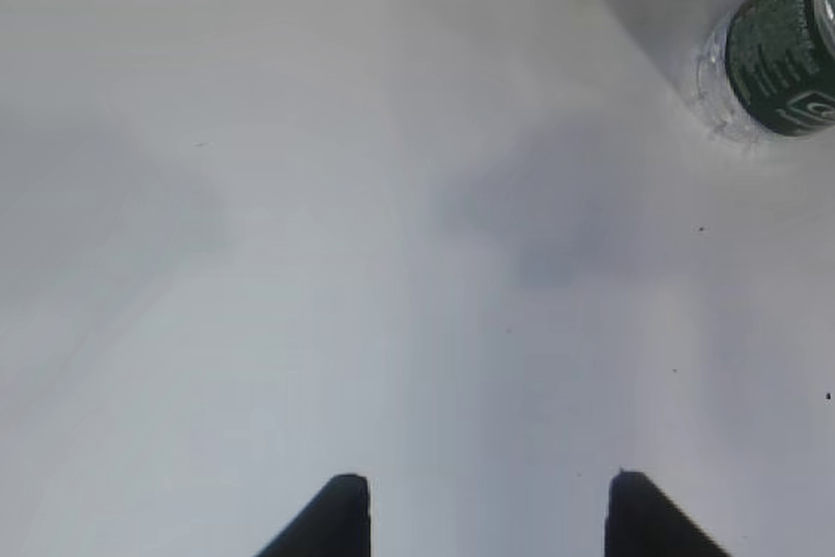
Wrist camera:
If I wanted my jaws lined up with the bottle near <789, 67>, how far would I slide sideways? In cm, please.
right by 10.3cm
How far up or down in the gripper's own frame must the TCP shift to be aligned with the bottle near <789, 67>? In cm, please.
up by 6.7cm
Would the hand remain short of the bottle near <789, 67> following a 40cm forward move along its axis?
no
